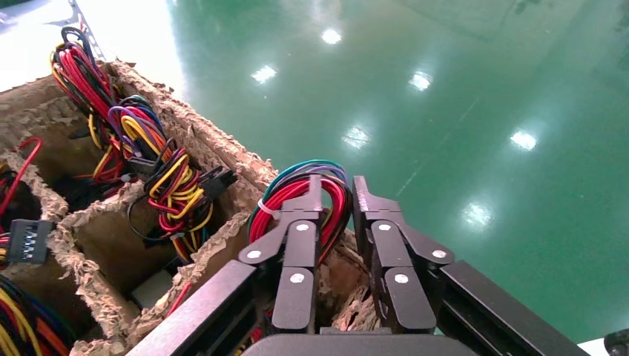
What is the Euclidean distance between the spot at column 103, row 21 and the spot at column 170, row 174? Use m. -> The distance from the spot at column 103, row 21 to the spot at column 170, row 174 is 2.41 m.
What is the Euclidean distance between the spot at column 113, row 145 and the spot at column 201, row 44? Use m. -> The distance from the spot at column 113, row 145 to the spot at column 201, row 44 is 1.95 m.
What is the Euclidean distance between the spot at column 511, row 189 and the spot at column 164, row 20? Use m. -> The distance from the spot at column 511, row 189 to the spot at column 164, row 20 is 2.22 m.
Figure out the depth difference between the spot at column 511, row 189 and the closer spot at column 170, row 174
Use m. -> The camera's distance to the spot at column 511, row 189 is greater than its distance to the spot at column 170, row 174 by 1.24 m.
Measure how much further back the spot at column 201, row 44 is relative to the spot at column 113, row 145. Use m. -> The spot at column 201, row 44 is more remote from the camera than the spot at column 113, row 145 by 1.69 m.
